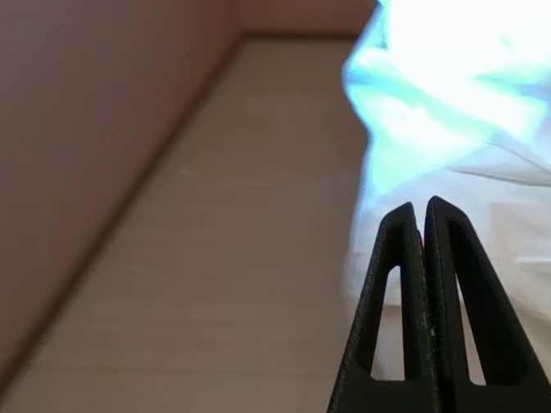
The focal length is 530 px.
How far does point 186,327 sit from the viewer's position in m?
1.10

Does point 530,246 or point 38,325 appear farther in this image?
point 38,325

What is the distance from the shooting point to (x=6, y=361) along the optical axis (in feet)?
3.48

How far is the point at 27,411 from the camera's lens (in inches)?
39.22

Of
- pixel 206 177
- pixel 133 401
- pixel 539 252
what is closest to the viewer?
pixel 539 252

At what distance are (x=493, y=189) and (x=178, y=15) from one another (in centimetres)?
159.1

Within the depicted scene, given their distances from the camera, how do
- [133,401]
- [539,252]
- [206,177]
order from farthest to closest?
[206,177]
[133,401]
[539,252]

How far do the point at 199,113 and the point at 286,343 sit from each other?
93.8 centimetres

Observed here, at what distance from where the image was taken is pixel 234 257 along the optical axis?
48.90 inches

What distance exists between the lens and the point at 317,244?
4.090ft

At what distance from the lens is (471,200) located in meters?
0.46

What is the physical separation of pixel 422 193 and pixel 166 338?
0.75 meters

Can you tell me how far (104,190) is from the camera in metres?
1.40

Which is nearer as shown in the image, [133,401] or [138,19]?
[133,401]

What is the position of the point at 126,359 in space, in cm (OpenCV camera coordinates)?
(-27.7, 29.2, 106.0)

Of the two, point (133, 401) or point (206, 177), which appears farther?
point (206, 177)

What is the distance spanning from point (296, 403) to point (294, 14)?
1864 mm

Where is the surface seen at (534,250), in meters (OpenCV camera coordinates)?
(0.225, 0.038, 0.433)

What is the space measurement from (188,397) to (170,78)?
3.635ft

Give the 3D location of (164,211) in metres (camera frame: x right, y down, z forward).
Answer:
(-0.266, 0.015, 1.391)

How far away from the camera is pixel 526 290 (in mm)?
426

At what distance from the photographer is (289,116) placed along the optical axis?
5.556ft

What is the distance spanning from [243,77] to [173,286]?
3.169 ft
